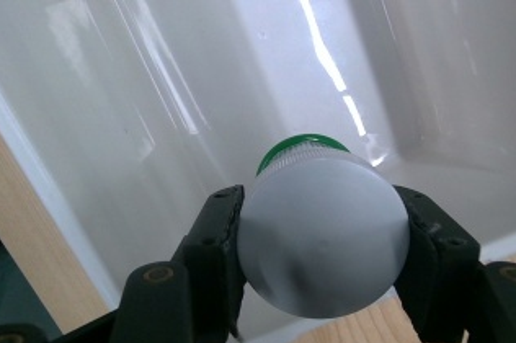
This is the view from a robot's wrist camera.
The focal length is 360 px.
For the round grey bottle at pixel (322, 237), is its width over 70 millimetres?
nope
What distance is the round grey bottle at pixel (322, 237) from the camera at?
8.3 centimetres
